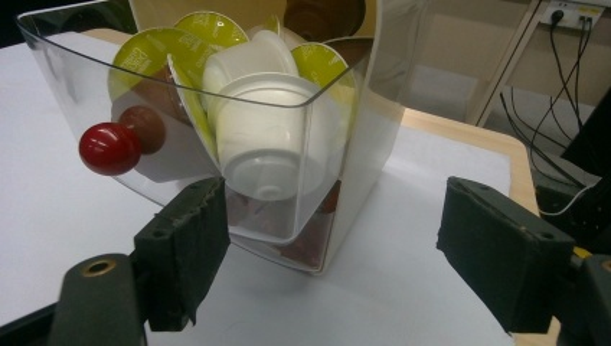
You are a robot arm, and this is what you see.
### Give me the depth of pixel 232,251. (Unit: centimetres)
23.5 cm or so.

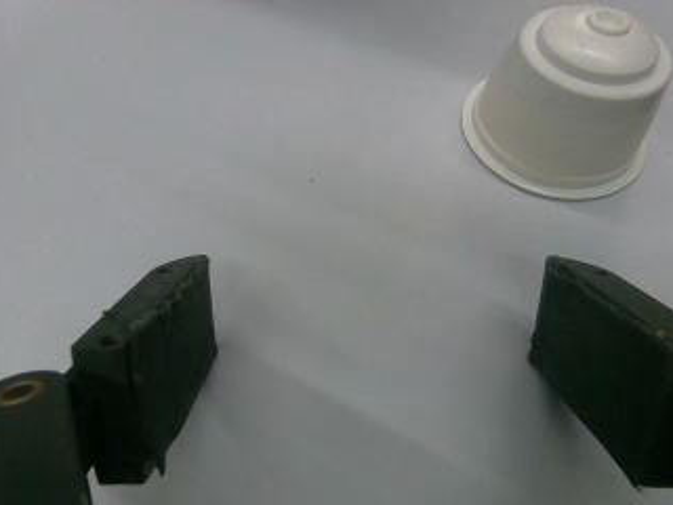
### Give me the depth of pixel 36,348. (Unit: centimetres)
10.4 cm or so.

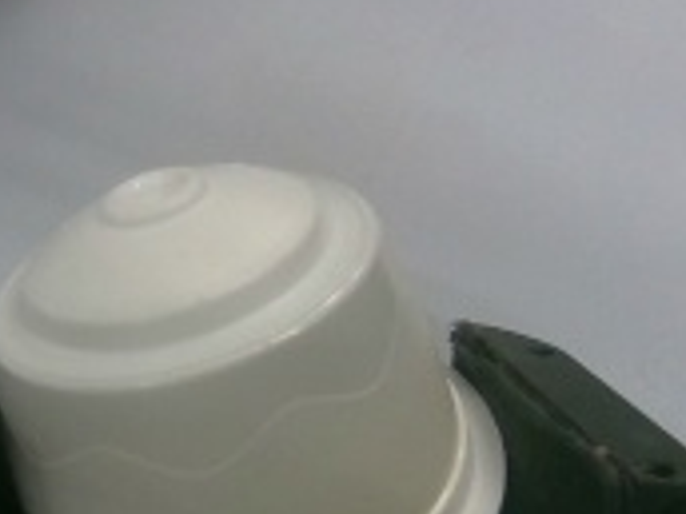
### Give me the depth of the white capsule at 241,428. (Unit: centimetres)
7.0 cm or so.

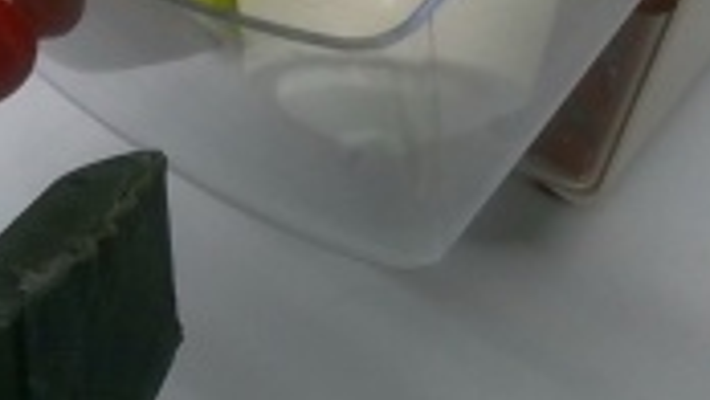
### Give me the depth of pixel 638,316. (Unit: centimetres)
21.9 cm or so.

